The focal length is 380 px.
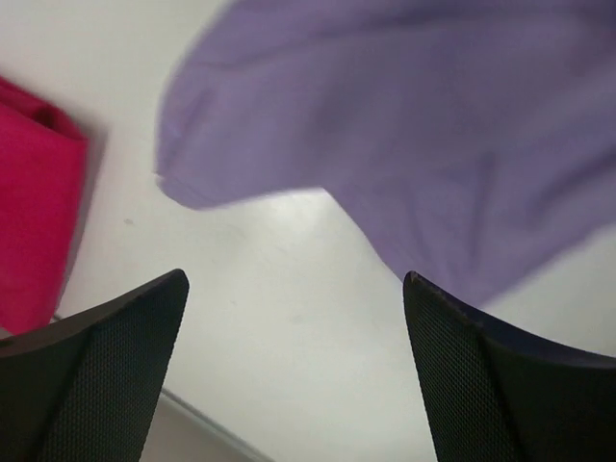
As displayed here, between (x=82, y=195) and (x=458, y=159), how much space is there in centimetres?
30.5

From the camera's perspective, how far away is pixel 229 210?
0.304 m

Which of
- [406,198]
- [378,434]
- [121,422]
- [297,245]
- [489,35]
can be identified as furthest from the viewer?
[378,434]

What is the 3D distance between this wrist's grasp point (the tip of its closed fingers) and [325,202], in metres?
0.143

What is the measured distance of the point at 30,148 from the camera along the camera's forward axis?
27.6 cm

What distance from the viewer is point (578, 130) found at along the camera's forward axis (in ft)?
0.766

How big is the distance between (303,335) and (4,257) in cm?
27.3

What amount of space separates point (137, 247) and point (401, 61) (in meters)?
0.264

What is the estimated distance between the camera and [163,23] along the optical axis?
0.844 feet

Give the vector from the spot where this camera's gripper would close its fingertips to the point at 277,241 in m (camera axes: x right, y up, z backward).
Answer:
(-0.018, 0.011, -0.157)

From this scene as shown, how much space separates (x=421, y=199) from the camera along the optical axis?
269 millimetres

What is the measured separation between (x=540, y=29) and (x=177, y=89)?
0.236 metres

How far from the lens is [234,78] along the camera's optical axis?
26.1 centimetres

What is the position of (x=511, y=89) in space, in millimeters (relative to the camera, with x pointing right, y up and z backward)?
(126, 90, -231)

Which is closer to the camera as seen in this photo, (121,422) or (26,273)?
(121,422)

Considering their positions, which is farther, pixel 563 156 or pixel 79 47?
pixel 79 47

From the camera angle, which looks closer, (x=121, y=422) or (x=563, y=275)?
(x=121, y=422)

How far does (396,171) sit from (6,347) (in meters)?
0.236

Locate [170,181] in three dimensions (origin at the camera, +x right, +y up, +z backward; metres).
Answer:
(-0.110, 0.043, -0.303)

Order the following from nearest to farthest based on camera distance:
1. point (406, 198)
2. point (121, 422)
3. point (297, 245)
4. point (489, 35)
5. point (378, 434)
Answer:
1. point (121, 422)
2. point (489, 35)
3. point (406, 198)
4. point (297, 245)
5. point (378, 434)

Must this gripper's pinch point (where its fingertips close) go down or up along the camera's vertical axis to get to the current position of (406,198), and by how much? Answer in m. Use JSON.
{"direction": "up", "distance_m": 0.042}

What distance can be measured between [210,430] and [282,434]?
85 mm

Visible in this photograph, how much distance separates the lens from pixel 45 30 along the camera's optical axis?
0.904ft

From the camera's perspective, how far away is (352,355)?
1.108 feet

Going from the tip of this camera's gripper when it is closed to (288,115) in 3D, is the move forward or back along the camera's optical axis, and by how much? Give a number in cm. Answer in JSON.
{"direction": "forward", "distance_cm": 11.5}

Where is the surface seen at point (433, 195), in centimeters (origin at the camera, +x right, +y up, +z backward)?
(8.9, 2.7, -26.7)

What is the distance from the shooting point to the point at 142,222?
0.326m
